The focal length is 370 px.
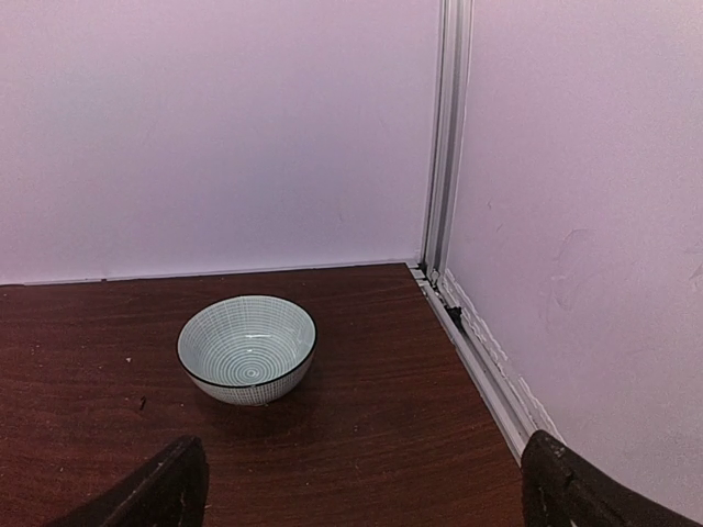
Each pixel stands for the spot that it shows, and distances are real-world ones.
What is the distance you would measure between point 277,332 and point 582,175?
28.0cm

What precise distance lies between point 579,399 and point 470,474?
0.110 meters

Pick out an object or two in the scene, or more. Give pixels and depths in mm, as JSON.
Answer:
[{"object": "pale bowl", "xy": [247, 349], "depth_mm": 307}]

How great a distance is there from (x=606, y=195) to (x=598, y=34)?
0.121 m

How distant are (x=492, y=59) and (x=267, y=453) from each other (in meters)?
0.417

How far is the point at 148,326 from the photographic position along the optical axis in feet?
1.197

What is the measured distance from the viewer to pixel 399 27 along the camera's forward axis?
0.369 meters

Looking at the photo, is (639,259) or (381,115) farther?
(381,115)

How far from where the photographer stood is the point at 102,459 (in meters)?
0.215

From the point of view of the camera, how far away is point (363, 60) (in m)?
0.383

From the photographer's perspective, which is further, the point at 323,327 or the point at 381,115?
the point at 381,115

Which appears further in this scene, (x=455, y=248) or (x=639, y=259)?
(x=455, y=248)

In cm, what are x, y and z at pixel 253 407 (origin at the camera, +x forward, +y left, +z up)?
(28.5, 8.6, -12.1)

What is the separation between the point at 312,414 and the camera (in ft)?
0.935

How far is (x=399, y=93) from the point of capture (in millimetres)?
406

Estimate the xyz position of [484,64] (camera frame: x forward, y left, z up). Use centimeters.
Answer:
(34.2, -13.6, 21.0)

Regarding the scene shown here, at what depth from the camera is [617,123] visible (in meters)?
0.201

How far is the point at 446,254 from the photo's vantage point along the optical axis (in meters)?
0.477
